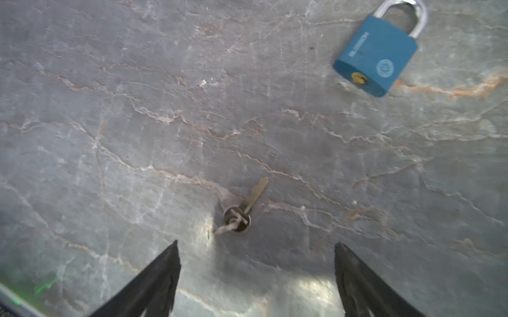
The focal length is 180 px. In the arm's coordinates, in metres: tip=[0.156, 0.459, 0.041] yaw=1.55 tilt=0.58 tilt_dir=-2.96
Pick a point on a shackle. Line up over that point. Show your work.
Shackle: at (422, 18)
Spot straight below the gripper: (260, 235)
Error right in the image ≈ 0.108 m
Error up in the image ≈ 0.135 m
Image right, in the arm's axes = (cos(yaw), sin(yaw)) = (cos(1.55), sin(1.55)) = (0.021, 1.000)
Image up, in the arm's axes = (-sin(yaw), cos(yaw)) = (-1.000, 0.021)
Move = error right × image right + error up × image up = 0.108 × (0.021, 1.000) + 0.135 × (-1.000, 0.021) = (-0.133, 0.111) m
New position = tip + move = (0.156, 0.459) + (-0.133, 0.111) = (0.023, 0.570) m
Length of the move = √((-0.133)² + 0.111²) = 0.173 m
Lined up already (within 0.02 m)? 0.173 ≥ 0.02, so no
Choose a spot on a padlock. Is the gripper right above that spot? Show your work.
Padlock: at (376, 55)
Spot straight below the gripper: (260, 235)
Error right in the image ≈ 0.075 m
Error up in the image ≈ 0.109 m
Image right, in the arm's axes = (cos(yaw), sin(yaw)) = (cos(1.55), sin(1.55)) = (0.021, 1.000)
Image up, in the arm's axes = (-sin(yaw), cos(yaw)) = (-1.000, 0.021)
Move = error right × image right + error up × image up = 0.075 × (0.021, 1.000) + 0.109 × (-1.000, 0.021) = (-0.107, 0.077) m
New position = tip + move = (0.156, 0.459) + (-0.107, 0.077) = (0.049, 0.536) m
Length of the move = √((-0.107)² + 0.077²) = 0.132 m
Lined up (within 0.02 m)? 0.132 ≥ 0.02, so no
